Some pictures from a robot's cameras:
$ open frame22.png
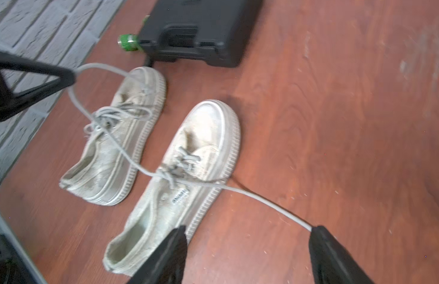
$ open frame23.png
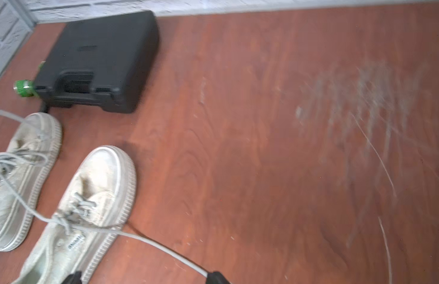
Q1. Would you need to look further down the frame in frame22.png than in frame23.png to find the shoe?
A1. no

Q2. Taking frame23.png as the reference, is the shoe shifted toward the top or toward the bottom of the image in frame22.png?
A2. toward the top

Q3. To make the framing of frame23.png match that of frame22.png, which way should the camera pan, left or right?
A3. left

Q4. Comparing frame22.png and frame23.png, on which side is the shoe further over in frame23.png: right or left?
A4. left

